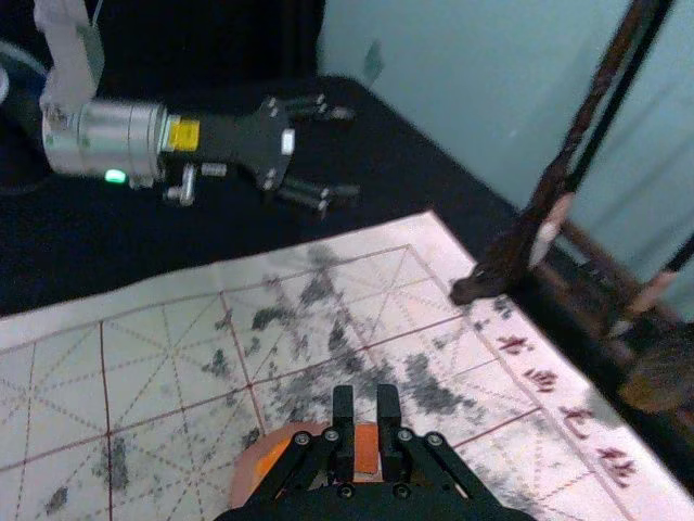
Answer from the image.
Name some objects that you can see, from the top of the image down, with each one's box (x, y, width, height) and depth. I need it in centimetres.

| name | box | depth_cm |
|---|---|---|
| white calligraphy practice sheet | [0, 213, 694, 308] | 30.6 |
| calligraphy brush | [607, 232, 87, 106] | 25.5 |
| calligraphy brush | [619, 322, 75, 90] | 23.8 |

